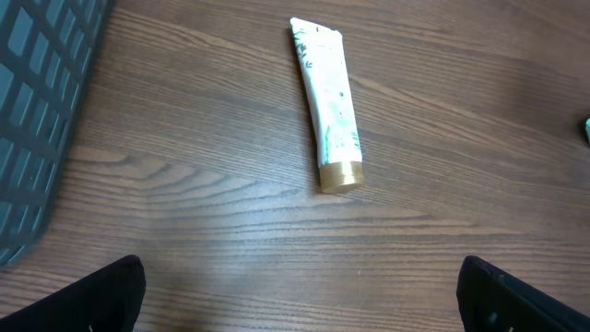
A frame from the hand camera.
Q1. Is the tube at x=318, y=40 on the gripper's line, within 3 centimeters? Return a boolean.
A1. False

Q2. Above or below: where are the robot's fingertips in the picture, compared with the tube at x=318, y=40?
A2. Below

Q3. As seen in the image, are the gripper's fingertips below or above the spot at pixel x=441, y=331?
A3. Above

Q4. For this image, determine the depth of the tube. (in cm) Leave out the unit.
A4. 35.5

